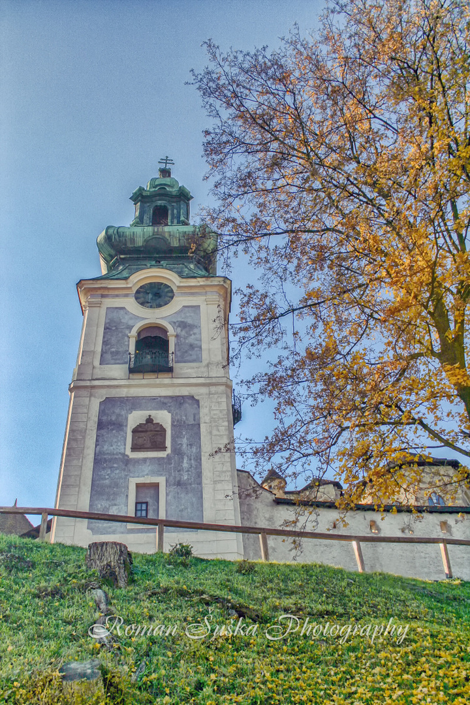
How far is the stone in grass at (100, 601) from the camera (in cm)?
905.5
